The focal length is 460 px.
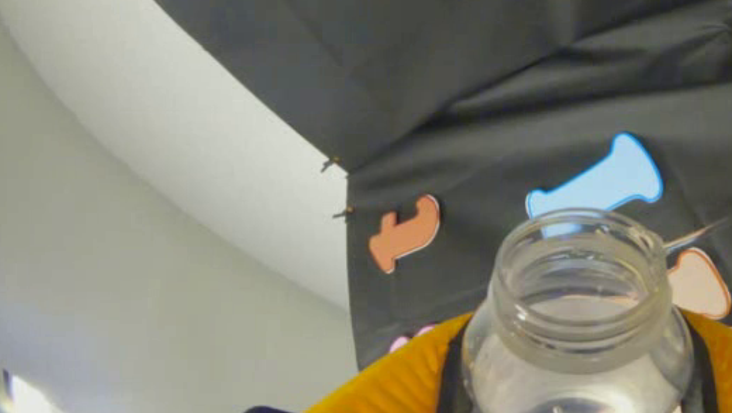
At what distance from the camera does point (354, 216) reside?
1.735m

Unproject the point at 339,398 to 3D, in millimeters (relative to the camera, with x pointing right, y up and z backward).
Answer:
(-12, -56, -113)

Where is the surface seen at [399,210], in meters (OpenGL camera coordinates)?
(0.106, -0.015, -1.491)

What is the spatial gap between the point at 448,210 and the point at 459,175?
12.6 cm

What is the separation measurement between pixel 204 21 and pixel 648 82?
61.30 inches

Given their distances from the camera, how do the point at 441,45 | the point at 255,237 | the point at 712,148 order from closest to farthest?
the point at 712,148
the point at 441,45
the point at 255,237

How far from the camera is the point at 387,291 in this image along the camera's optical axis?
1356 millimetres

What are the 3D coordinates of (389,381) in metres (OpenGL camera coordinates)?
(0.001, -0.053, -0.118)

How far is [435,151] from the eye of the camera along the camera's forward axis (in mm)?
1427

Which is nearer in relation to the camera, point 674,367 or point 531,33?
point 674,367

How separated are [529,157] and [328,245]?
1824 mm

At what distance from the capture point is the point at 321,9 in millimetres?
1357

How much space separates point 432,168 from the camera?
1412mm

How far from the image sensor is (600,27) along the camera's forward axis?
1.026 metres

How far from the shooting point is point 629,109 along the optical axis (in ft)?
2.716

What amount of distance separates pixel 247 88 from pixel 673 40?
1577 millimetres

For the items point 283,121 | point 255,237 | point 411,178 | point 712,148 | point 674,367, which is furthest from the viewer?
point 255,237

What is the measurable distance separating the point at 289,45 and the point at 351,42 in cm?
25.9

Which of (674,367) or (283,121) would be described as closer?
(674,367)

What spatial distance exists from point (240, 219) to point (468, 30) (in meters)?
2.117

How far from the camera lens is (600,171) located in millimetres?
850

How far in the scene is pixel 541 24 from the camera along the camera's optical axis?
1103 millimetres

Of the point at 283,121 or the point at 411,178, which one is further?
the point at 283,121
